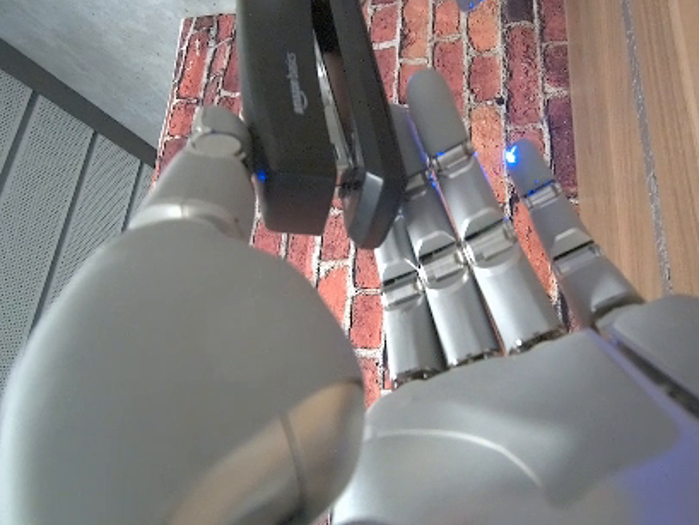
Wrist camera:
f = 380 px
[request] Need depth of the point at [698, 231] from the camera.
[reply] 23.6 cm
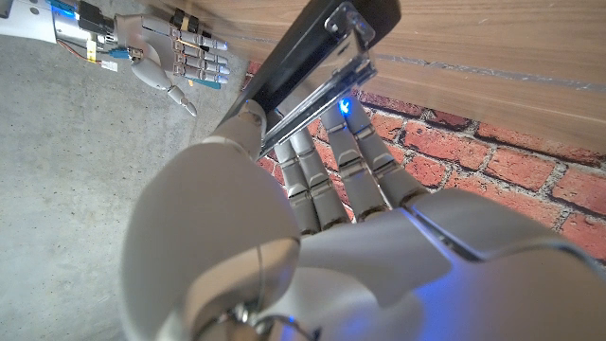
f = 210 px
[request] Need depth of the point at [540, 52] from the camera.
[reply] 19.0 cm
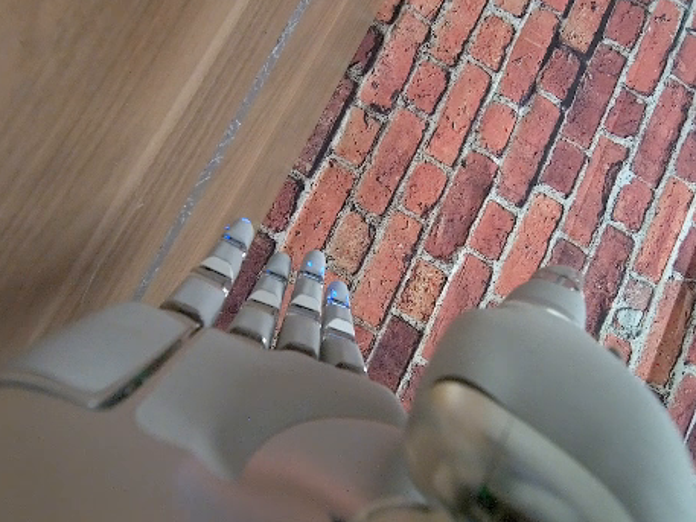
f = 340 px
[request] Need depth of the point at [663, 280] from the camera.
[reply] 61.5 cm
